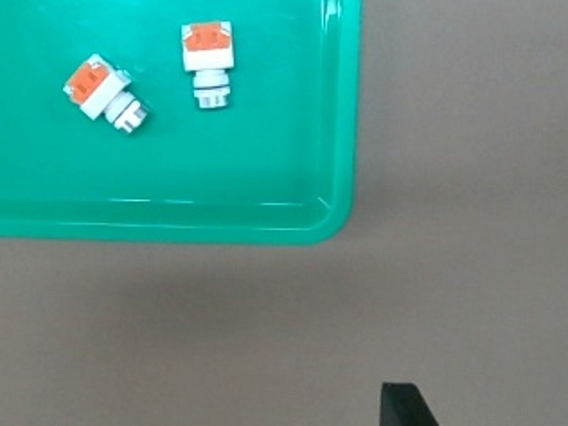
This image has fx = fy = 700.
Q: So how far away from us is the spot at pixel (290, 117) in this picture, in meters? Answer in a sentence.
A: In camera coordinates, the spot at pixel (290, 117) has a depth of 0.548 m.
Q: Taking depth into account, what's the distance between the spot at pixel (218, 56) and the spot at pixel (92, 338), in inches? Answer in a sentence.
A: A straight line from the spot at pixel (218, 56) to the spot at pixel (92, 338) would be 10.1 in long.
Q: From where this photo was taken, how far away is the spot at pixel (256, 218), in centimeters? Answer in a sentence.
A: Looking through the camera, the spot at pixel (256, 218) is about 54.6 cm away.
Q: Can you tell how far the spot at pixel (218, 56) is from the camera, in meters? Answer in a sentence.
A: The range from the camera to the spot at pixel (218, 56) is 0.503 m.
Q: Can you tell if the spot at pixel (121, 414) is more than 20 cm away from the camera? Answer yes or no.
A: Yes
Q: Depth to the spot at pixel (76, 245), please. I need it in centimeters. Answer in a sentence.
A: Relative to the camera, the spot at pixel (76, 245) sits at a depth of 55.9 cm.
